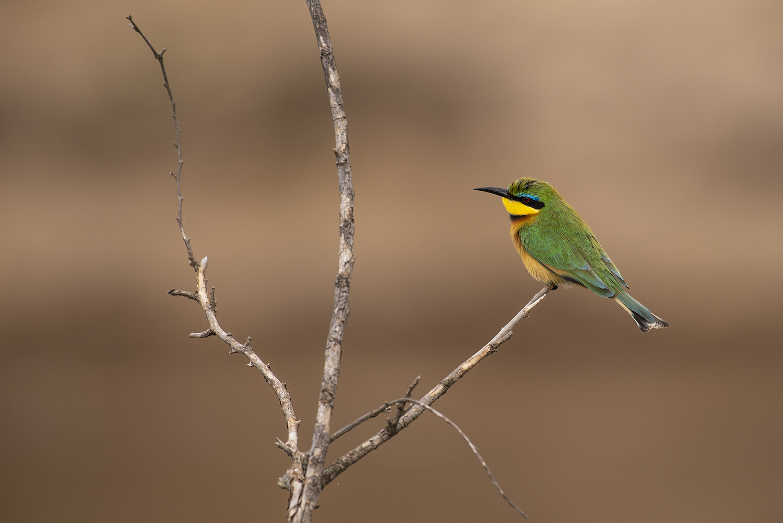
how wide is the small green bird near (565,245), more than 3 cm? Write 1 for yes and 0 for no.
1
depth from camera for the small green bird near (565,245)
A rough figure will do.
19 in
